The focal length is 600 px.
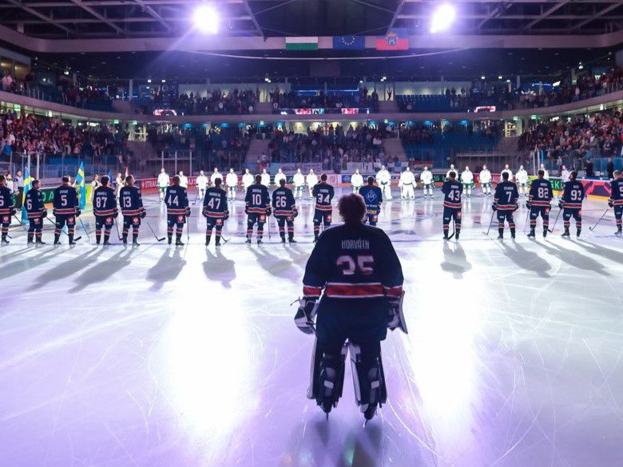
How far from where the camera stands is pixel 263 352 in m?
6.10

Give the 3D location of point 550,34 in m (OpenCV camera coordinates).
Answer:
(15.28, -12.71, 38.18)

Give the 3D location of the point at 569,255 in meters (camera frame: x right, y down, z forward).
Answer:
(5.29, 0.46, 12.23)

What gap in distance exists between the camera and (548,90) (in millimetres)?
45825

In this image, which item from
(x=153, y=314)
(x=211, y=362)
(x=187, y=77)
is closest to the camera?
(x=211, y=362)

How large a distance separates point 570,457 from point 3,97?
1452 inches

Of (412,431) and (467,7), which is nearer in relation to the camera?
(412,431)

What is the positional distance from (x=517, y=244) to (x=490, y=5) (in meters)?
22.7

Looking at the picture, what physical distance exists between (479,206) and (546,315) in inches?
714

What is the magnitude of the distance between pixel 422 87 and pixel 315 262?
168 ft

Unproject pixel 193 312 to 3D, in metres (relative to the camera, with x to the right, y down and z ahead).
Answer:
(-1.53, 1.03, 7.72)

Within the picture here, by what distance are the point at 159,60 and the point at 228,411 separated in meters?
40.9

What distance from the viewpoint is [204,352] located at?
6097 millimetres

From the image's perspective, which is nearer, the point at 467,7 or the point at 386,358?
the point at 386,358

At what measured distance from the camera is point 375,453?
3933 mm

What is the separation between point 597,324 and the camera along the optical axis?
710 cm

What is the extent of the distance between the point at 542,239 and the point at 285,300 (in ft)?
29.0

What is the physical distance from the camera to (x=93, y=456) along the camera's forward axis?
12.7 feet

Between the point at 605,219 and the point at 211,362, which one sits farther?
the point at 605,219

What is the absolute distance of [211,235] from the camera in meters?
14.8

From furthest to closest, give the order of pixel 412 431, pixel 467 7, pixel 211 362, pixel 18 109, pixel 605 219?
pixel 18 109 > pixel 467 7 > pixel 605 219 > pixel 211 362 > pixel 412 431

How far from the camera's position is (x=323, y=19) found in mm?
23238

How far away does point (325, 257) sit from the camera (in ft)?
13.3
